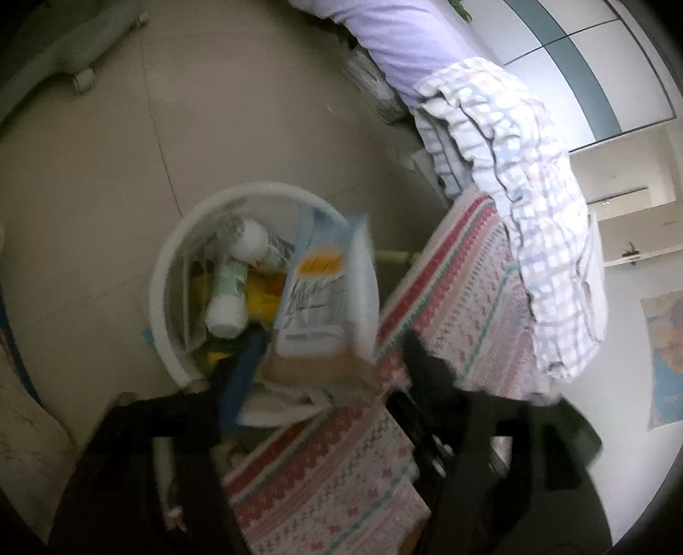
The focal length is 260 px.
What's the distance to the spot at (182, 410) from the camera position? A rough figure will do. Don't use digits.
Answer: six centimetres
In this picture, how far from the camera is the spot at (301, 457)? A rough figure will do. Don't use digits.
Answer: seventeen centimetres
Work out how much farther the spot at (447, 166) lies from the camera than the spot at (452, 104) does. A rough figure will do. Don't use digits.
Answer: twelve centimetres
Say which is nearer to the lens: the spot at (459, 303) or the spot at (376, 410).
Answer: the spot at (376, 410)
Along the viewing direction, how far away is the spot at (256, 481)? A rough figure will do. Don't use digits.
Answer: fifteen centimetres
The spot at (447, 166) to the spot at (459, 303), how far? A rough figure will do. Don't use digits.
Answer: thirty centimetres
dist the spot at (182, 410) to the spot at (452, 104)? A rough figure will do. Don't use digits.
Answer: forty-eight centimetres
